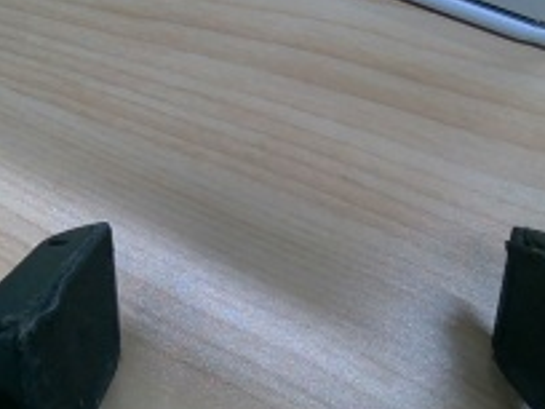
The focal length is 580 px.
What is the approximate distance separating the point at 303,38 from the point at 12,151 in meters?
0.073

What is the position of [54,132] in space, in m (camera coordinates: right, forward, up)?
(-0.048, 0.128, 0.016)

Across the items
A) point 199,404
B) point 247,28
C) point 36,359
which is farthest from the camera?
point 247,28

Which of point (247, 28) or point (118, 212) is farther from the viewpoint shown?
point (247, 28)

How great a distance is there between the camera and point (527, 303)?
0.083 metres

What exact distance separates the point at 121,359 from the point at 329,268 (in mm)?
43

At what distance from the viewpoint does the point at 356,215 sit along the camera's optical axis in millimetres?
119

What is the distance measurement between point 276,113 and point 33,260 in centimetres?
7.0

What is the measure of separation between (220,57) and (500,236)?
0.247ft

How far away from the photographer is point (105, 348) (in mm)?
85

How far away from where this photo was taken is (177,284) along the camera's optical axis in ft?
0.361

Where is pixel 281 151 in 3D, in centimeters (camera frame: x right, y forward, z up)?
(0.2, 12.7, 1.1)

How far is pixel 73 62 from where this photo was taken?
139mm

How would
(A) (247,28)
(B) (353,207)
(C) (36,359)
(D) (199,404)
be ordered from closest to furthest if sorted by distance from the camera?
(C) (36,359) < (D) (199,404) < (B) (353,207) < (A) (247,28)

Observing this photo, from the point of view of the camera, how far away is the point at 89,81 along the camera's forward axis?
0.447ft

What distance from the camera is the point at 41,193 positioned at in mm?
120

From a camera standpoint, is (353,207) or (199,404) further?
(353,207)

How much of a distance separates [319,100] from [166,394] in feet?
0.240

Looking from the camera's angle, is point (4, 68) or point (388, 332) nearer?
point (388, 332)

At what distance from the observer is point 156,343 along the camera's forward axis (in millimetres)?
104

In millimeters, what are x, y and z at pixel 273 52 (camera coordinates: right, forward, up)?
(0, 143, 36)

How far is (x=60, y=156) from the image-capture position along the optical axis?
125 mm

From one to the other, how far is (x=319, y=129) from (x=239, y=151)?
1.9cm
